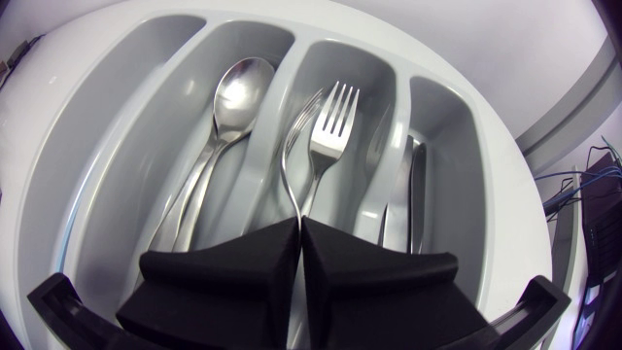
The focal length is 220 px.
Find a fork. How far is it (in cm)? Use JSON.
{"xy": [331, 131], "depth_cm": 14.8}
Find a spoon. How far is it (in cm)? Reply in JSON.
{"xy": [245, 82], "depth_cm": 14.3}
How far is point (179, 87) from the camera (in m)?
0.109
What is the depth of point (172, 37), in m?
0.143
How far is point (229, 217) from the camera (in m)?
0.099
